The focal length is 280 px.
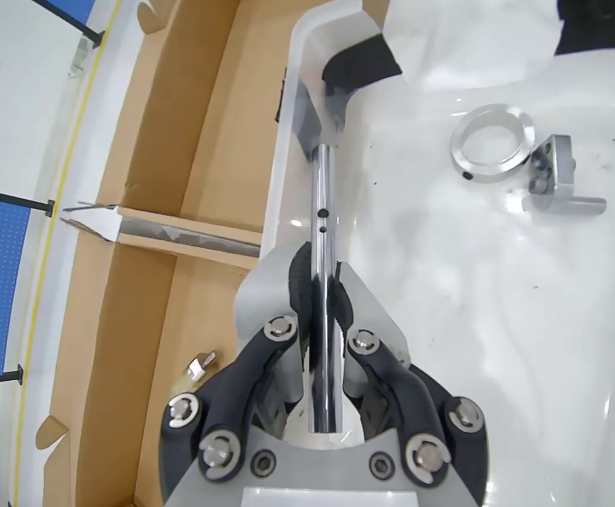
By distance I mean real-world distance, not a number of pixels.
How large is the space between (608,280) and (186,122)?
0.390 metres

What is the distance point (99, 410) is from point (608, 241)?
0.434 metres

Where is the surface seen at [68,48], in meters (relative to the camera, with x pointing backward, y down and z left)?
(-2.154, -1.622, 1.888)

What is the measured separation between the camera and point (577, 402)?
0.139 metres

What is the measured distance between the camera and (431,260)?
0.624 ft

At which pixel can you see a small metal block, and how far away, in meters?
(557, 179), 0.147 meters

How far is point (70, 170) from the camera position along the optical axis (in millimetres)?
2127

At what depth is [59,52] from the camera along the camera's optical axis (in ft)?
6.935

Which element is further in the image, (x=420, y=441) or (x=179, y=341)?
(x=179, y=341)

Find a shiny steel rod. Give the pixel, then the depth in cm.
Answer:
(325, 219), 13.6 cm

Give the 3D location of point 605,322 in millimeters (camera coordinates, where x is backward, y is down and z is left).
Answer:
(-139, 38, -168)

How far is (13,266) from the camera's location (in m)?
2.153

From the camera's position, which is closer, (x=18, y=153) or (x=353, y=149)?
(x=353, y=149)

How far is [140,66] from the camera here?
32.3cm

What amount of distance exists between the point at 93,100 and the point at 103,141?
1.584 ft

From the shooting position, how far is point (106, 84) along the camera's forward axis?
2.054 m

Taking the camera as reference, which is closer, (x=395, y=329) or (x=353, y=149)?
(x=395, y=329)

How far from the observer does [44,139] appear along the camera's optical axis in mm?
2174

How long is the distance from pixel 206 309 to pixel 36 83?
115.98 inches

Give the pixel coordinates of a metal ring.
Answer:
[490, 142]
